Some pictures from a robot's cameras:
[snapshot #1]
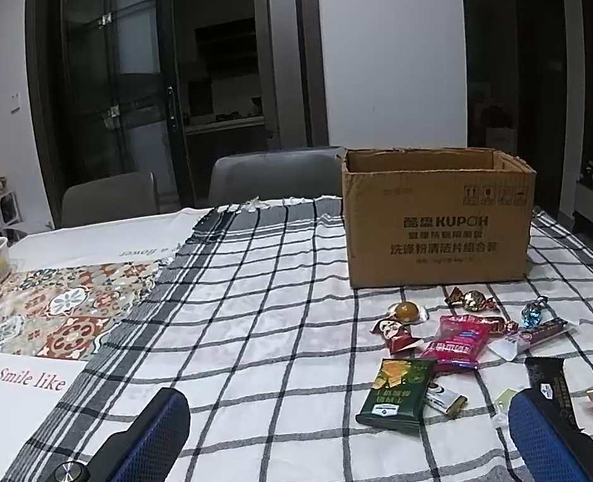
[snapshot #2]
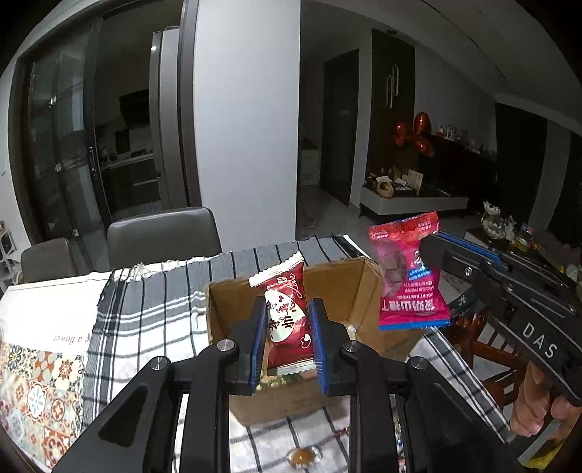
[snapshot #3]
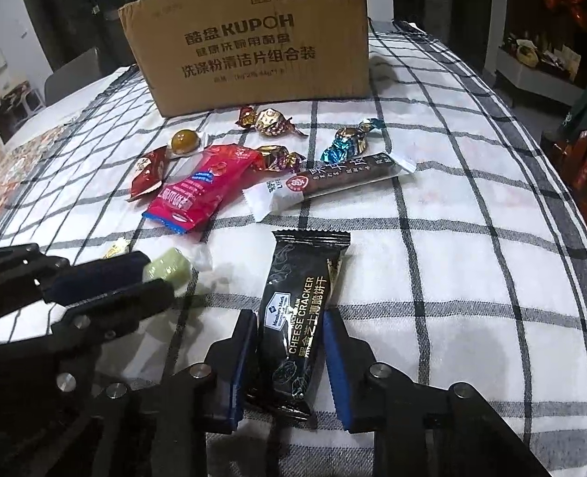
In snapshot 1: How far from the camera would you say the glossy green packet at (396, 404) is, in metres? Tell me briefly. Around 0.275m.
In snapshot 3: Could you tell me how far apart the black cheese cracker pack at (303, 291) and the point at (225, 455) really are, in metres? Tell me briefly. Best guess: 0.086m.
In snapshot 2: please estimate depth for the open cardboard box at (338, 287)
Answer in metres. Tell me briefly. Around 0.336m.
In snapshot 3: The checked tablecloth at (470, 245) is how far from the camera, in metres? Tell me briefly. Roughly 0.144m.
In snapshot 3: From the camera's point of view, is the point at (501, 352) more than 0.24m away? no
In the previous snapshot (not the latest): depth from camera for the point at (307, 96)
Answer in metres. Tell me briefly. 2.940m or so.
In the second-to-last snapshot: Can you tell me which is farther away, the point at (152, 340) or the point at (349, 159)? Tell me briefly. The point at (349, 159) is the farther one.
